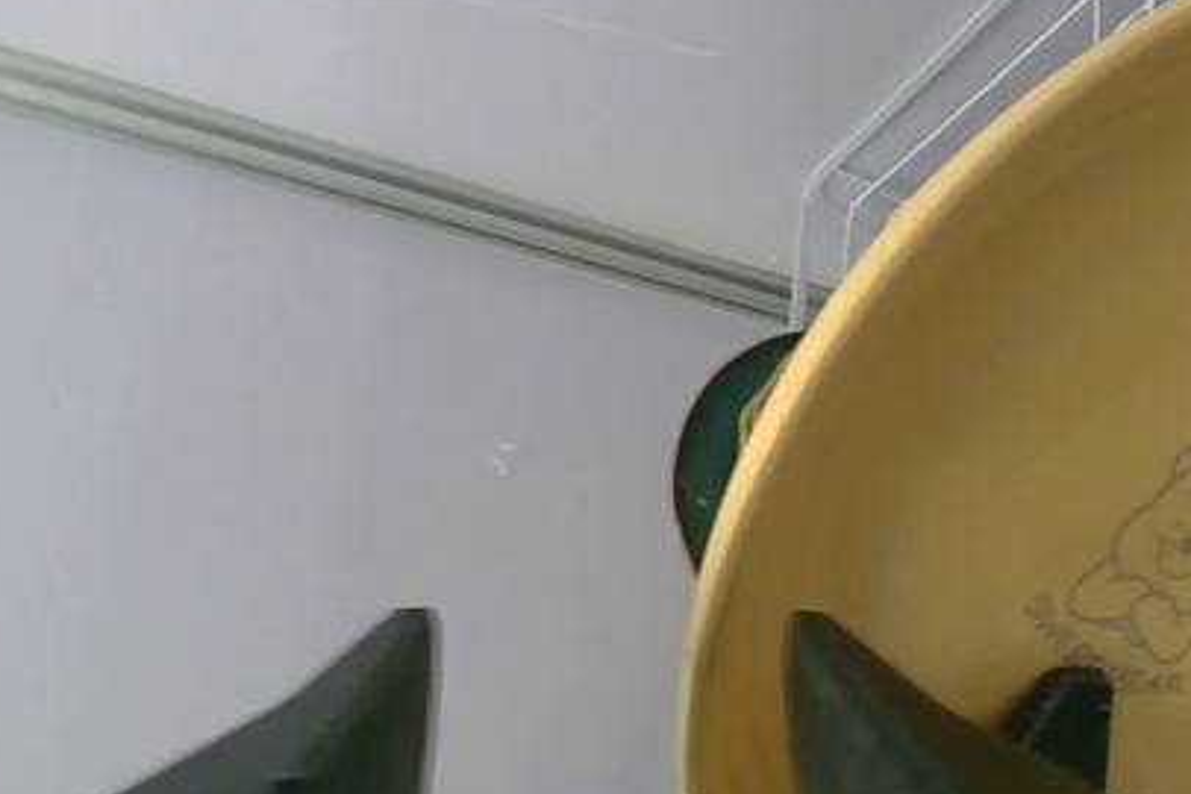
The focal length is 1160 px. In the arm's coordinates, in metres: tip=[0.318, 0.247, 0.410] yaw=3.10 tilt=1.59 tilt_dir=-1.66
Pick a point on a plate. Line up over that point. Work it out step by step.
Plate: pixel (1142, 510)
Going straight down, the gripper lands at: (707, 662)
Offset right in the picture ≈ 0.009 m
Offset up in the picture ≈ 0.042 m
Picture right, in the arm's axes = (cos(yaw), sin(yaw)) = (cos(3.10), sin(3.10)) = (-0.999, 0.042)
Picture up, in the arm's axes = (-sin(yaw), cos(yaw)) = (-0.042, -0.999)
Move = offset right × picture right + offset up × picture up = 0.009 × (-0.999, 0.042) + 0.042 × (-0.042, -0.999) = (-0.011, -0.042) m
New position = tip + move = (0.318, 0.247) + (-0.011, -0.042) = (0.307, 0.205) m
Distance to move = √((-0.011)² + (-0.042)²) = 0.043 m
Lined up before moving (within 0.02 m)? 0.043 ≥ 0.02, so no
